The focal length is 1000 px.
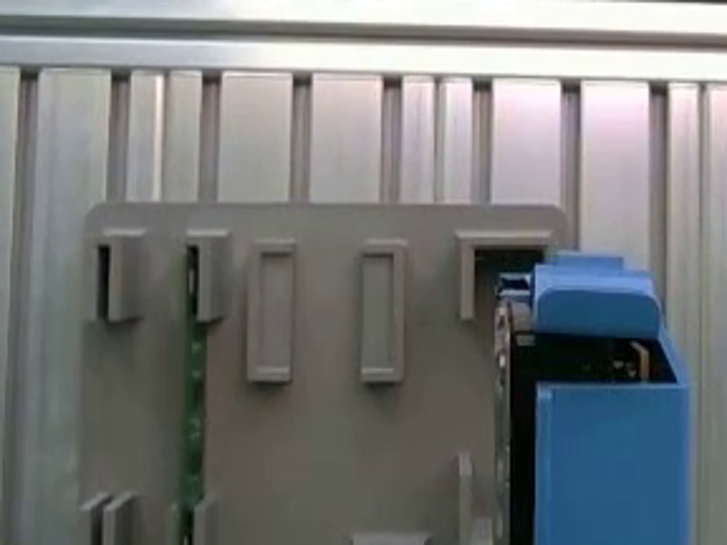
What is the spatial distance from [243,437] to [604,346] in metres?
0.323

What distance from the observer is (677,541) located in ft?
0.403

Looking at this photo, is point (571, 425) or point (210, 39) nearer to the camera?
point (571, 425)

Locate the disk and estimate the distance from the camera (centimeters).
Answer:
[591,442], 12.3 centimeters

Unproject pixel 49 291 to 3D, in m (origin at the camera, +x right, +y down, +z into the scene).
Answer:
(-0.133, 0.007, 0.455)

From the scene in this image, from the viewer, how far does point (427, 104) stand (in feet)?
1.438

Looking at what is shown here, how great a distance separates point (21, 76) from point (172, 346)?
0.448 feet

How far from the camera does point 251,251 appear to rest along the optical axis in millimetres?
429

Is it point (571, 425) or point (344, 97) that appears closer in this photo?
point (571, 425)

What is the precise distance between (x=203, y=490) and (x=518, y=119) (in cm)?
20.7

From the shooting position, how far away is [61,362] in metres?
0.455

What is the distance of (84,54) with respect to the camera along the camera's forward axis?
17.74 inches

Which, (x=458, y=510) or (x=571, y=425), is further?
(x=458, y=510)

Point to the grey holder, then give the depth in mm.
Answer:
(316, 432), 436 mm

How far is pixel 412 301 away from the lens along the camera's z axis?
43.0 centimetres

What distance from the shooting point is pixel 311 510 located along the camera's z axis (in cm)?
43.8

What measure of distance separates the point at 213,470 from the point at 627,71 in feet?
0.813

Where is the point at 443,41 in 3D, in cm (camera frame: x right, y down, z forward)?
(3.5, -10.3, 43.8)

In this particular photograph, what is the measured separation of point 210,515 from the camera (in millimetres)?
429
